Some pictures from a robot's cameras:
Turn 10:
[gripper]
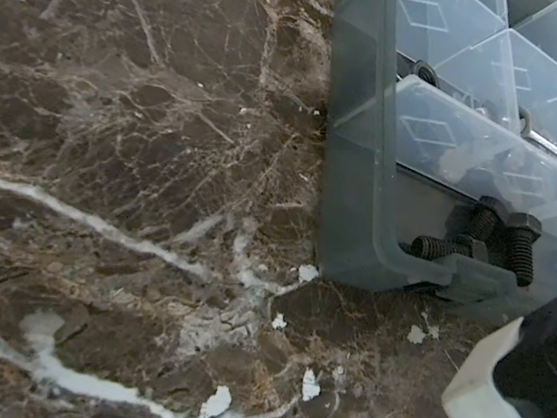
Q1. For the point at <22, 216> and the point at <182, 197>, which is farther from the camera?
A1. The point at <182, 197>.

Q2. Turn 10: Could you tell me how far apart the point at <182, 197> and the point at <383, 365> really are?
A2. 10.9 cm.

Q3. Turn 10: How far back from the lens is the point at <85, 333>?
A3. 19.2 cm.

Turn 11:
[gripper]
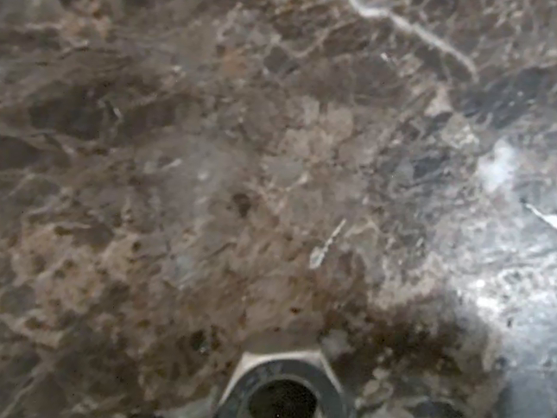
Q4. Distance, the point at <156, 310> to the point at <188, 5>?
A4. 5.0 cm.

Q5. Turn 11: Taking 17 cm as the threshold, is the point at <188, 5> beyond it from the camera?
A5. No.

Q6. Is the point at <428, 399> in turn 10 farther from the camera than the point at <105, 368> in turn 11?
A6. Yes.

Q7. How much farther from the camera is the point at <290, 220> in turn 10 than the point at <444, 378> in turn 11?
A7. 13.4 cm.

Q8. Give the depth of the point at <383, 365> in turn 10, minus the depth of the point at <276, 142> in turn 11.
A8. 15.0 cm.

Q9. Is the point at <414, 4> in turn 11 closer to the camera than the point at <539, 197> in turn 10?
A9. Yes.

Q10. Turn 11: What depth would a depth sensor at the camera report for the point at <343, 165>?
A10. 10.4 cm.

